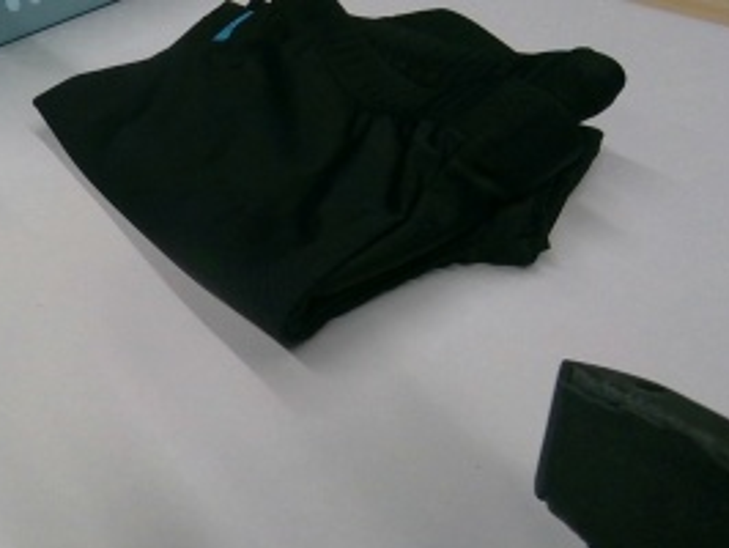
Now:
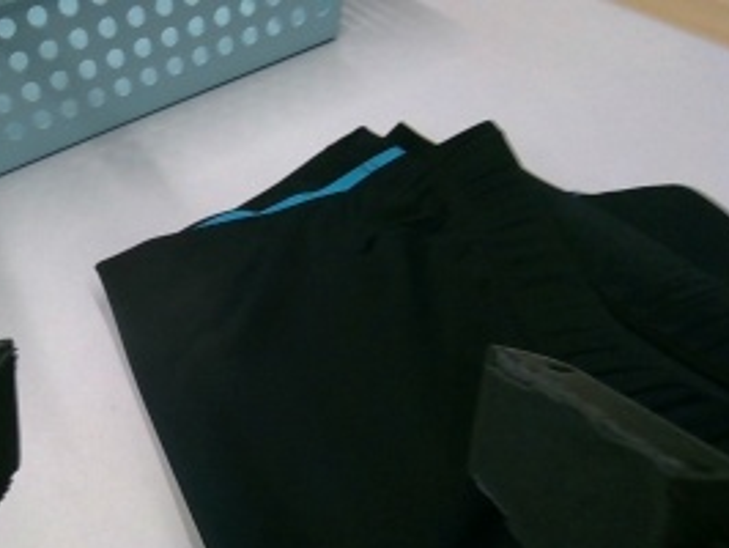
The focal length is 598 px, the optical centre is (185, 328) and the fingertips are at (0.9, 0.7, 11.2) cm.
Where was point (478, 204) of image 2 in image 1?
[309, 22]
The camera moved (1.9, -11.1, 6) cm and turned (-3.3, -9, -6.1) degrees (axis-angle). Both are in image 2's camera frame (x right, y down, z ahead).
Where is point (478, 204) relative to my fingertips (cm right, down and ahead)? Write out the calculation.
Same point in image 1: (309, 22)
Lens distortion: small
With the camera's turn undone = (309, 22) rotated by (3.3, 9, 6.1) degrees = (454, -19)
Disparity in y = -19 − 204 = -223 px
Pixels from centre = -19 − 328 = -347 px
Depth = (focal length × move down − pixels from centre × move ahead) / disparity = (598 × (-11.1) − (-347) × 6) / (-223) = (-6637.8 − (-2082)) / (-223) = -4555.8 / (-223) = 20.4 cm
Right of the camera = (x − centre x) × depth / focal length = (478 − 185) × 20.4 / 598 = 10.0 cm
Down from the camera = (y − centre y) × depth / focal length = (204 − 328) × 20.4 / 598 = -4.2 cm
Offset = (right, down, depth) − fingertips = (10.0, -4.2, 20.4) − (0.9, 0.7, 11.2) = (9.1, -4.9, 9.2) cm
Between the fingers? no
